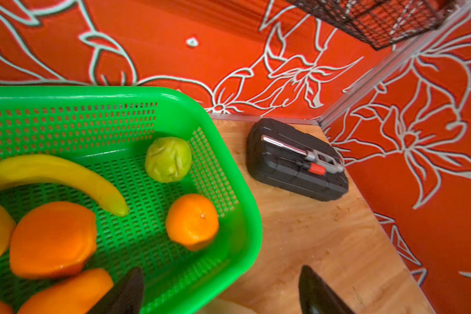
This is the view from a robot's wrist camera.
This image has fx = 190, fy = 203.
To aim the arm at the green basket at (118, 95), jog it 0.132 m left and 0.050 m up.
The green basket at (118, 95) appears at a camera distance of 0.258 m.
